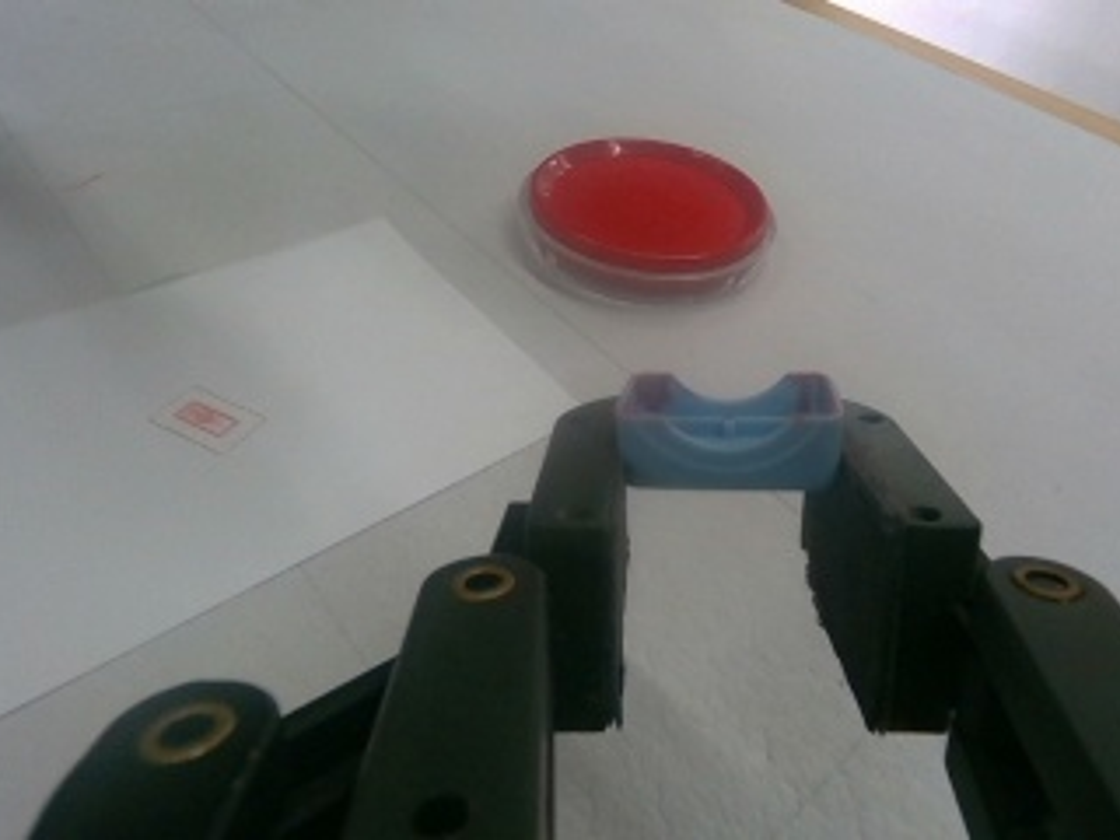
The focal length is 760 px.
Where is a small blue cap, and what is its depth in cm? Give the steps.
Position in the image: (726, 435)
Edges: (617, 432), (841, 432)
Apparent size = 841 - 617 = 224 px
Actual size: about 2.3 cm
Depth = focal length * actual size / apparent size = 760 * 2.3 / 224 = 7.8 cm
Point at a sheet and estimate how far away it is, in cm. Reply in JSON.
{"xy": [120, 526], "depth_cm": 15.0}
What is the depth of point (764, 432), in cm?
7.8
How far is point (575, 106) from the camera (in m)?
0.312
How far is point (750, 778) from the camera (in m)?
0.130
